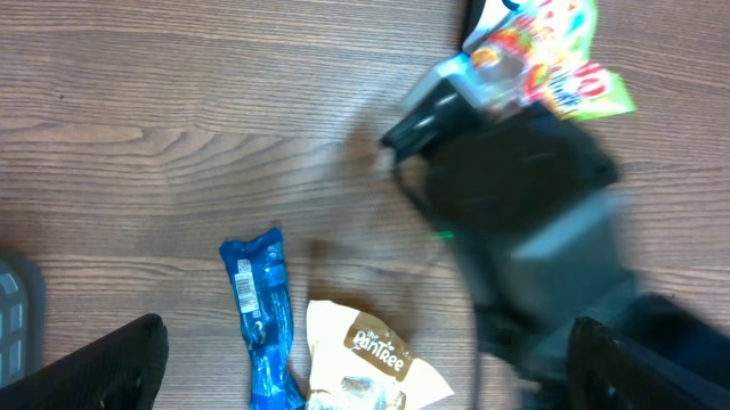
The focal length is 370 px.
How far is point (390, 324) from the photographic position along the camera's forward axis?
0.393m

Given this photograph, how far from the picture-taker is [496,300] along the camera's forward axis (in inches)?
5.86

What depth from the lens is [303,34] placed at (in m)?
0.362

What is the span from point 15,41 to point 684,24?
0.680 meters

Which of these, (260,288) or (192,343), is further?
(192,343)

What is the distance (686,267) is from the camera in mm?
434

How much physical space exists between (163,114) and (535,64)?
0.355m

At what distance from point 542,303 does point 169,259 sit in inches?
13.56

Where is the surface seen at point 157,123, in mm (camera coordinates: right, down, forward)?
(-201, -79, 350)

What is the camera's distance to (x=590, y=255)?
0.386ft

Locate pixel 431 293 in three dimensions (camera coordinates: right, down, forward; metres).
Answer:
(0.068, 0.093, 0.397)

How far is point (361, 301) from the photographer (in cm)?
38.8

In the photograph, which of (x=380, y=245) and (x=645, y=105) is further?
(x=645, y=105)

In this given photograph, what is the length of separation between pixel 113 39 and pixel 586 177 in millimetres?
407

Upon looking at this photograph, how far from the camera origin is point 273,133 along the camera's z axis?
1.195ft

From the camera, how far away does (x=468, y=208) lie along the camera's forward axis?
13.0 centimetres

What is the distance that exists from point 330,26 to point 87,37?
224 millimetres

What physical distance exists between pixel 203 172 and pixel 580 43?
380 mm

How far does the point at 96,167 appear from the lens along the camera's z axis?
34.6 centimetres

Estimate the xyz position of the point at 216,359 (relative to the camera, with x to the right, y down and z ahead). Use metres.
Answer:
(-0.154, 0.155, 0.373)

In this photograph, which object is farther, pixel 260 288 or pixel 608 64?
pixel 608 64
